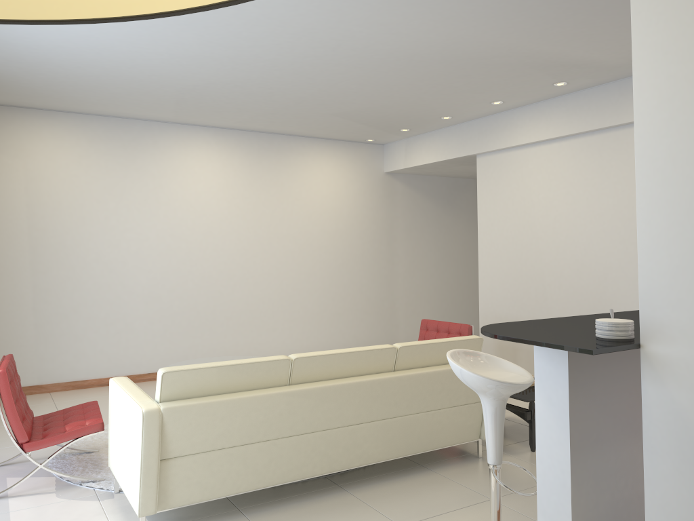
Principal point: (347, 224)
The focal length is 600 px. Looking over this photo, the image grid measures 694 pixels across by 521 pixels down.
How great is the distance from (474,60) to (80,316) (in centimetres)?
515

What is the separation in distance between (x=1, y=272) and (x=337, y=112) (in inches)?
162

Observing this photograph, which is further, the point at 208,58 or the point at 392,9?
the point at 208,58

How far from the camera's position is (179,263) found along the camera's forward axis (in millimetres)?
7532

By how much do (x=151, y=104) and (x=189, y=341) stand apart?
2.95 m

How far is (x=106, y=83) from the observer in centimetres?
582

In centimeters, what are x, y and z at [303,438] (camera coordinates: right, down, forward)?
(-27, 130, 365)

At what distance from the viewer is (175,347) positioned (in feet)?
24.5

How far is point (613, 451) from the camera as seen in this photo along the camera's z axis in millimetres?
2765

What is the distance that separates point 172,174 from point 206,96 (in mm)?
1573

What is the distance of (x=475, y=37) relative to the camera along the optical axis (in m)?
4.63

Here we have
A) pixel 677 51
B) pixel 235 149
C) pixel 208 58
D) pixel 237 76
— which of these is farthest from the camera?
pixel 235 149

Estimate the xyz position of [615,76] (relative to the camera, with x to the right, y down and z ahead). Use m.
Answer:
(2.55, -1.41, 5.71)

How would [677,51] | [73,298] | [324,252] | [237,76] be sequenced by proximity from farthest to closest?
[324,252] → [73,298] → [237,76] → [677,51]

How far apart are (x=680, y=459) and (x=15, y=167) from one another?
680 cm

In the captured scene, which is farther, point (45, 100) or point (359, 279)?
point (359, 279)

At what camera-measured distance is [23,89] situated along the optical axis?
6.02 meters

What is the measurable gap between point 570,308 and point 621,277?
2.28 ft

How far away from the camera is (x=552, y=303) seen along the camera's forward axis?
6552 millimetres

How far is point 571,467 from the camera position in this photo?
2.62 m

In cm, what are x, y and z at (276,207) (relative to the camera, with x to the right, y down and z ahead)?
(-96, -24, 825)

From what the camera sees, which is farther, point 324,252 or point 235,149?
point 324,252

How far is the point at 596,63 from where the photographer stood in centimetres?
529
